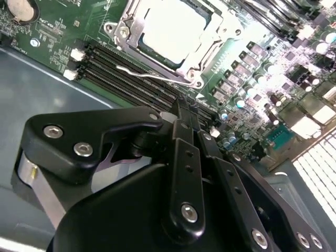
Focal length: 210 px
**what is distance of the cpu seen at (170, 29) to the camera**
0.17 m

**I want to know how far point (142, 67) is from the camera.**
0.19 m

**Give me the depth of point (254, 184).**
0.10 m

**what depth is point (141, 81) at**
0.20 m

**Depth to point (171, 203), please.**
0.06 m

**How far off is point (295, 212) from whoever took this picture?**
0.09 m

**Which has the larger distance to the camera, point (274, 15) or point (285, 121)?**
Point (285, 121)

